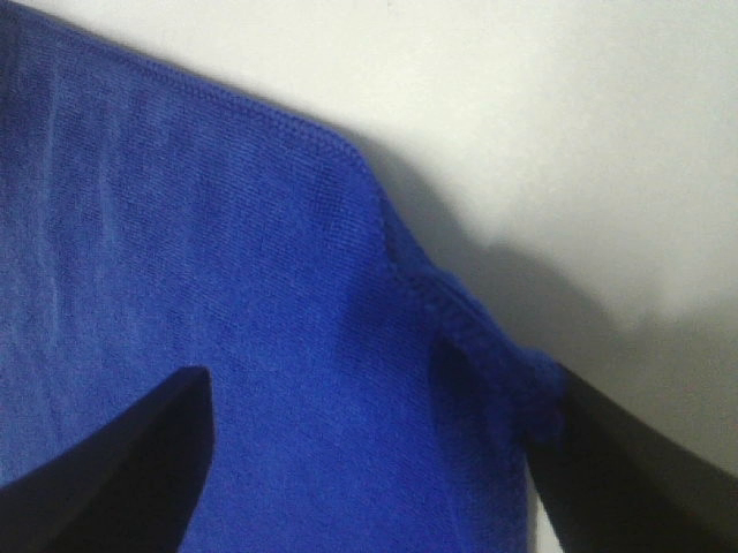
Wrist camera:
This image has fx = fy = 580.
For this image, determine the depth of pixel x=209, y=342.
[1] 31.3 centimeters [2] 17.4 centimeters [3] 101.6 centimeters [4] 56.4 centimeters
[2] 17.4 centimeters

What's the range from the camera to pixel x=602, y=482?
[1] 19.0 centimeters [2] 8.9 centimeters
[2] 8.9 centimeters

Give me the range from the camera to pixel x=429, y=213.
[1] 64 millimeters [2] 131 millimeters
[2] 131 millimeters

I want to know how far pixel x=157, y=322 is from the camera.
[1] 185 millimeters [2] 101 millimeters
[1] 185 millimeters

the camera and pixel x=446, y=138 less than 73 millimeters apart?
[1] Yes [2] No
[2] No

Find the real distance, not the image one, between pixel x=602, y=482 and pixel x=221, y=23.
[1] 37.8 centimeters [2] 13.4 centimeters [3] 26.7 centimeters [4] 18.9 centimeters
[2] 13.4 centimeters

